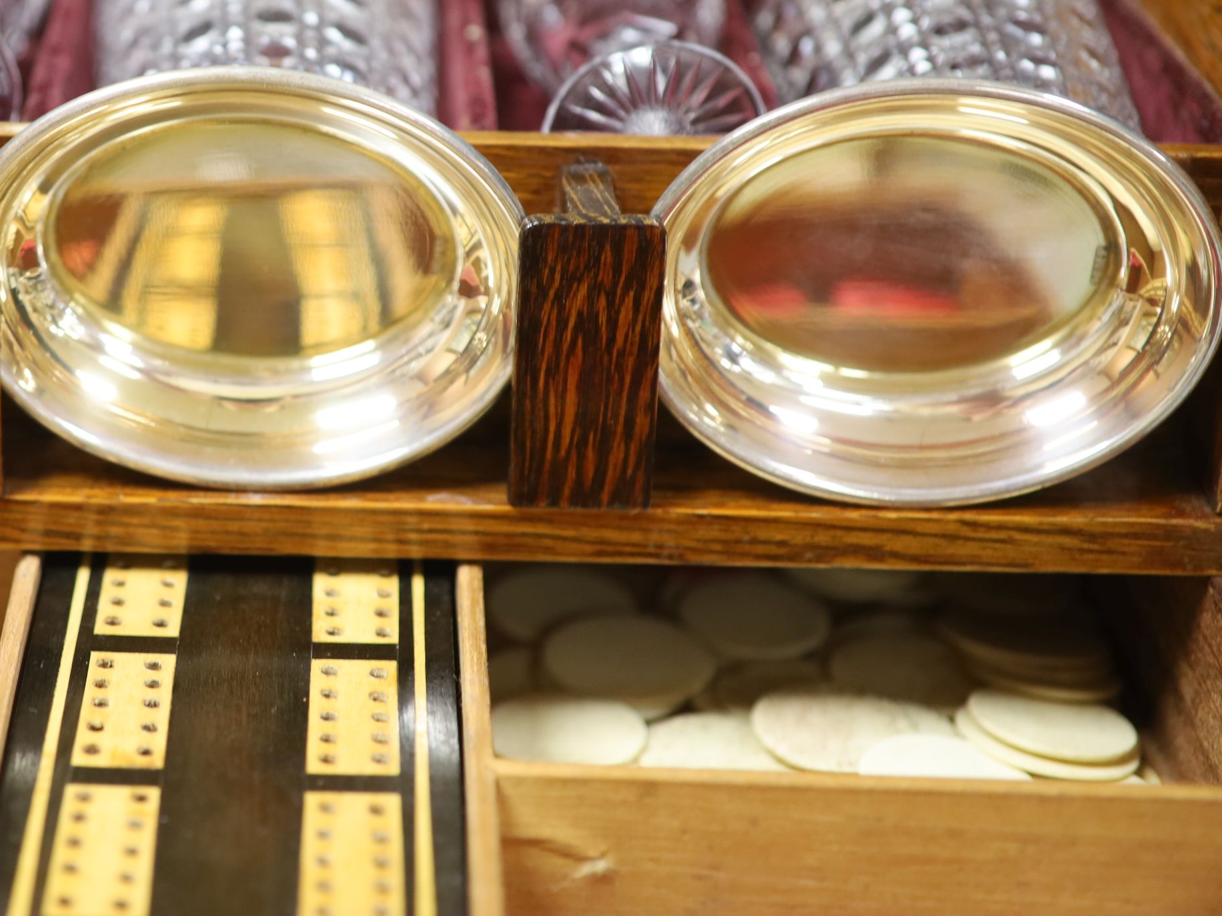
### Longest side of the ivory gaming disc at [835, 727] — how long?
1.3 inches

